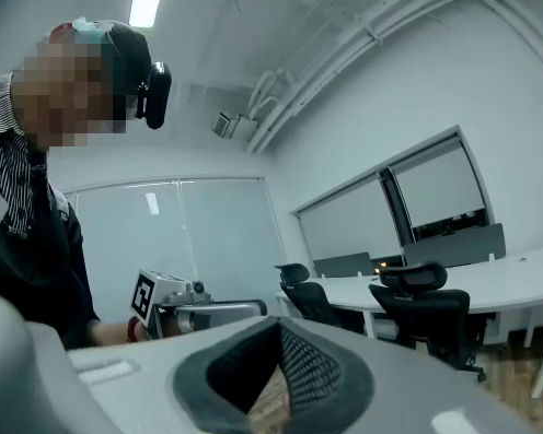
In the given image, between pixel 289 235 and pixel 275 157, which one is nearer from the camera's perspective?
pixel 289 235

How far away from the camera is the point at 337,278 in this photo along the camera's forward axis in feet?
5.857

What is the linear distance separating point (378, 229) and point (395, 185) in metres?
0.483

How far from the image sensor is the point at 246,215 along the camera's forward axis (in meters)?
2.148

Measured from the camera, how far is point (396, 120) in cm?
116.0

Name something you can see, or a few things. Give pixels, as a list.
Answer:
- chair (430,312)

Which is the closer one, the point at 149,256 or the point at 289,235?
the point at 149,256

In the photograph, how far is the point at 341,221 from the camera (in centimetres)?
193.1

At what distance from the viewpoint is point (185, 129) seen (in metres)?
2.064

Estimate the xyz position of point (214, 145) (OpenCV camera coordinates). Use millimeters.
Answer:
(-807, -1011, 2211)

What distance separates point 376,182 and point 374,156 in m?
0.280

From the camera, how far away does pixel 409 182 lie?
1279 mm

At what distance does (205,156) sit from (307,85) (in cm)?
151.1

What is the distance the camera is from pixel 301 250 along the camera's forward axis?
2391mm

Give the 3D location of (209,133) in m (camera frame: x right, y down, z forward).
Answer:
(-0.893, -1.215, 2.229)

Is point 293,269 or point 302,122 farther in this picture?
point 302,122

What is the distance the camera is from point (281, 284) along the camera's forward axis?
138.4 centimetres

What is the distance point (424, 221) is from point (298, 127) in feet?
6.251
